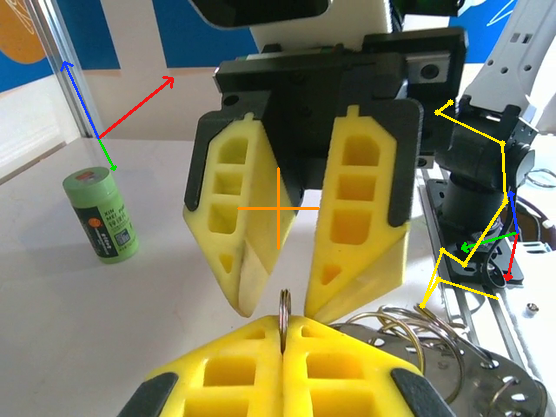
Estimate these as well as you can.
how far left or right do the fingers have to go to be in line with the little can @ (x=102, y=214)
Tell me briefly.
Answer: I'd say 19.7 cm left.
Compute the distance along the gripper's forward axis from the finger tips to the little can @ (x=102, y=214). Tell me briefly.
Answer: Around 26.2 cm forward.
